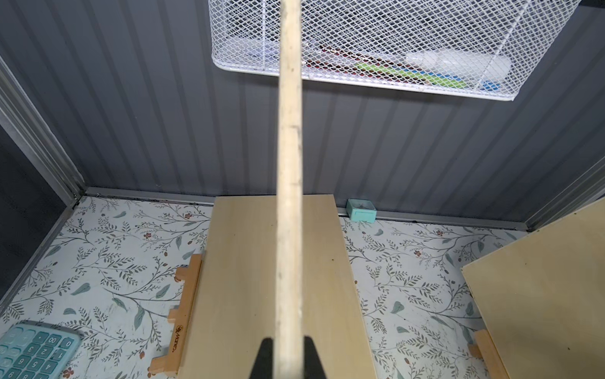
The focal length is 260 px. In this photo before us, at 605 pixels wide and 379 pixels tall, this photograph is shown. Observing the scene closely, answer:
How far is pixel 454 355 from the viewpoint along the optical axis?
46.2 cm

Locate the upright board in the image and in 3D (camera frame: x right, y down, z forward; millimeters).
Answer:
(569,304), at (368, 150, 377)

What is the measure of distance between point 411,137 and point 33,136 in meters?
0.77

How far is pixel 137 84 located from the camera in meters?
0.46

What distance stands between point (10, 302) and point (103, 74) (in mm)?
421

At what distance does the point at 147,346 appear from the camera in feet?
1.33

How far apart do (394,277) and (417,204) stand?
0.21 m

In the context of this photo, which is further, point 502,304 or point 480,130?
point 480,130

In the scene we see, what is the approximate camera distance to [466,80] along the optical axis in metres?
0.35

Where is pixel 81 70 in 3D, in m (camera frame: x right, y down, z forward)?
(-0.388, -0.195, 0.436)

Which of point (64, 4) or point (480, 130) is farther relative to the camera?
point (480, 130)

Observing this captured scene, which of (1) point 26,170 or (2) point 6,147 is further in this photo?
(1) point 26,170

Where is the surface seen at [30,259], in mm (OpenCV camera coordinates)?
(-595, 143, 515)

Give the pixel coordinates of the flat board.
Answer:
(247, 272)

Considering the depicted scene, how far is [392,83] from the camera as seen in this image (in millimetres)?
335

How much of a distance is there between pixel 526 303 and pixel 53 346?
0.75 meters

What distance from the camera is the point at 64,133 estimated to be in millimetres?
522

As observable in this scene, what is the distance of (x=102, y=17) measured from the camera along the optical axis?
38.6 centimetres

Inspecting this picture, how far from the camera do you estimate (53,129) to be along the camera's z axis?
514mm
